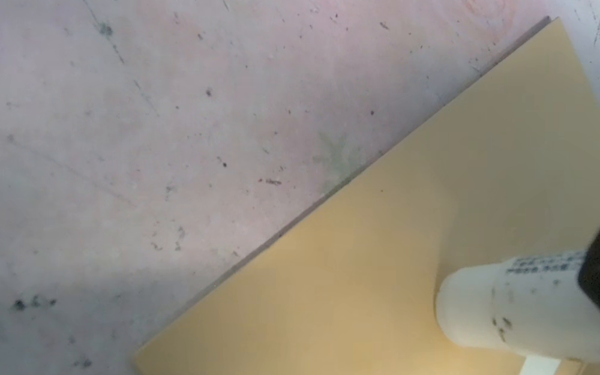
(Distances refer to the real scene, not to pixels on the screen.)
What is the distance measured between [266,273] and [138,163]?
40mm

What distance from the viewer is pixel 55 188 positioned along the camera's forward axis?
8.7 centimetres

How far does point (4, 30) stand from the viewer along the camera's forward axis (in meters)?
0.091

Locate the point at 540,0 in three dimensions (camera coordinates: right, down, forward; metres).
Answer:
(0.113, -0.080, 0.200)

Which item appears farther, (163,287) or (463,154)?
(463,154)

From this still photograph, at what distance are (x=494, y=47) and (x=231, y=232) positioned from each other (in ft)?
0.448

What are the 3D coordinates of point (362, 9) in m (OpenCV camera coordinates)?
(0.021, -0.054, 0.142)

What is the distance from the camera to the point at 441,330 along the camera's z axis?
0.409 ft

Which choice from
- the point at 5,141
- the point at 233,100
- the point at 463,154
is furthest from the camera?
the point at 463,154

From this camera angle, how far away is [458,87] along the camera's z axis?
0.515 feet

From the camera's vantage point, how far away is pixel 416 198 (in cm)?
13.2

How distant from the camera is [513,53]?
0.583 ft

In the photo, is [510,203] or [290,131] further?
[510,203]

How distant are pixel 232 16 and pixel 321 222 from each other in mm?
59

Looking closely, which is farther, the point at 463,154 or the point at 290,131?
the point at 463,154

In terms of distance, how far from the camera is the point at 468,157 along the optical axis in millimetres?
148

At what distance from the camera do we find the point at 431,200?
13.5 cm

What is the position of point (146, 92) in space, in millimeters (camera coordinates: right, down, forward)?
(-38, -21, 101)

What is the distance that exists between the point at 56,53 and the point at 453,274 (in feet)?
0.401

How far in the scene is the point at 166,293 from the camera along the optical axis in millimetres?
91

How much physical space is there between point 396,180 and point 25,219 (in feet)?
0.328

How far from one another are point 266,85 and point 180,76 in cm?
2.4

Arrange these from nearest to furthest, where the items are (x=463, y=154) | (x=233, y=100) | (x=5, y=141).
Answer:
(x=5, y=141) < (x=233, y=100) < (x=463, y=154)
